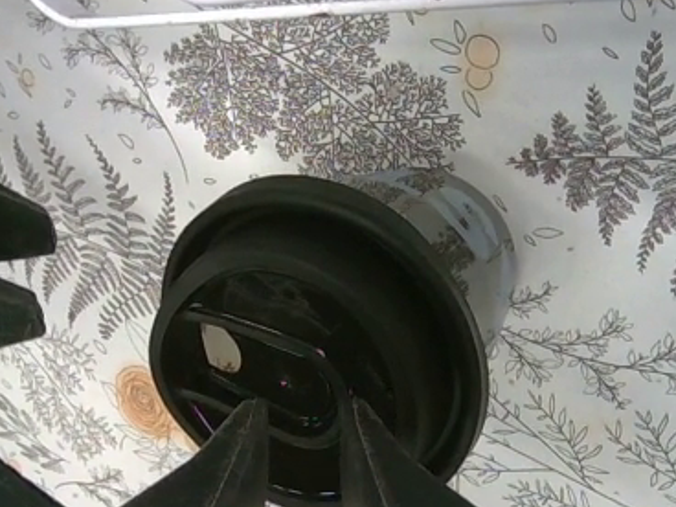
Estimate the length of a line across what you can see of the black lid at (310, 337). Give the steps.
Physical size ≈ 8.5 cm
Opposite edges: (180, 237), (464, 455)
Apparent size = √((464 − 180)² + (455 − 237)²) = 358 px
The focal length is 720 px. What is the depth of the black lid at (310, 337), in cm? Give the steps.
Depth = focal length × physical size ÷ apparent size = 720 × 8.5 ÷ 358 = 17.1 cm
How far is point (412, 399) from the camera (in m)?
0.15
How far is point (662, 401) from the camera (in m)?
0.24
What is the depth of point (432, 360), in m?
0.16
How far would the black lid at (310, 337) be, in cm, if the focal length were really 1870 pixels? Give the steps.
Depth = focal length × physical size ÷ apparent size = 1870 × 8.5 ÷ 358 = 44.4 cm
